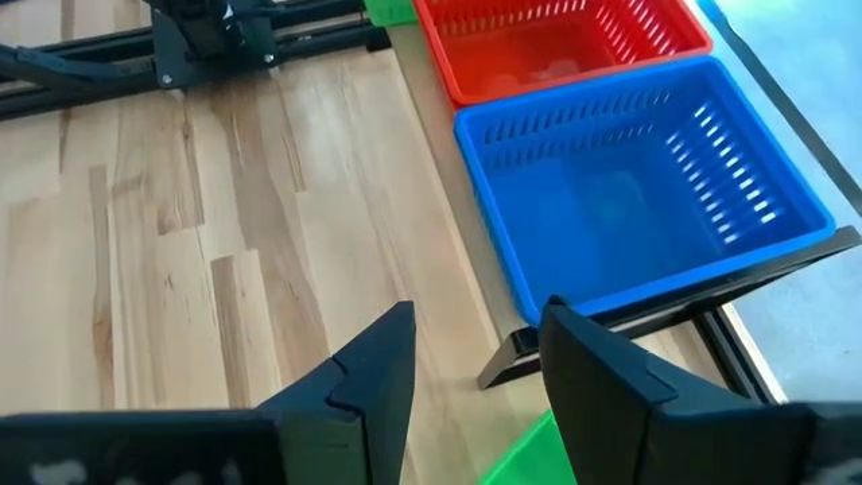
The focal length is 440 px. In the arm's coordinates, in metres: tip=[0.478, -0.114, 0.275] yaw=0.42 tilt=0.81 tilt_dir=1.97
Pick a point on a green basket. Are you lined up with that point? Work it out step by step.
Green basket: at (534, 462)
Going straight down, the gripper lands at: (448, 412)
Error right in the image ≈ 0.070 m
Error up in the image ≈ -0.038 m
Image right, in the arm's axes = (cos(yaw), sin(yaw)) = (cos(0.42), sin(0.42)) = (0.913, 0.408)
Image up, in the arm's axes = (-sin(yaw), cos(yaw)) = (-0.408, 0.913)
Move = error right × image right + error up × image up = 0.070 × (0.913, 0.408) + (-0.038) × (-0.408, 0.913) = (0.079, -0.006) m
New position = tip + move = (0.478, -0.114) + (0.079, -0.006) = (0.557, -0.120) m
Distance to move = √(0.079² + (-0.006)²) = 0.079 m
Lined up (within 0.02 m)? 0.079 ≥ 0.02, so no
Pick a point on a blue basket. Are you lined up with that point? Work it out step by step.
Blue basket: at (644, 194)
Going straight down, the gripper lands at: (448, 412)
Error right in the image ≈ 0.181 m
Error up in the image ≈ 0.187 m
Image right, in the arm's axes = (cos(yaw), sin(yaw)) = (cos(0.42), sin(0.42)) = (0.913, 0.408)
Image up, in the arm's axes = (-sin(yaw), cos(yaw)) = (-0.408, 0.913)
Move = error right × image right + error up × image up = 0.181 × (0.913, 0.408) + 0.187 × (-0.408, 0.913) = (0.089, 0.245) m
New position = tip + move = (0.478, -0.114) + (0.089, 0.245) = (0.567, 0.131) m
Distance to move = √(0.089² + 0.245²) = 0.261 m
Lined up (within 0.02 m)? 0.261 ≥ 0.02, so no
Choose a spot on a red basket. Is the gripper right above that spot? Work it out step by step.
Red basket: at (513, 46)
Going straight down, the gripper lands at: (448, 412)
Error right in the image ≈ 0.071 m
Error up in the image ≈ 0.376 m
Image right, in the arm's axes = (cos(yaw), sin(yaw)) = (cos(0.42), sin(0.42)) = (0.913, 0.408)
Image up, in the arm's axes = (-sin(yaw), cos(yaw)) = (-0.408, 0.913)
Move = error right × image right + error up × image up = 0.071 × (0.913, 0.408) + 0.376 × (-0.408, 0.913) = (-0.089, 0.372) m
New position = tip + move = (0.478, -0.114) + (-0.089, 0.372) = (0.389, 0.258) m
Distance to move = √((-0.089)² + 0.372²) = 0.382 m
Lined up (within 0.02 m)? 0.382 ≥ 0.02, so no
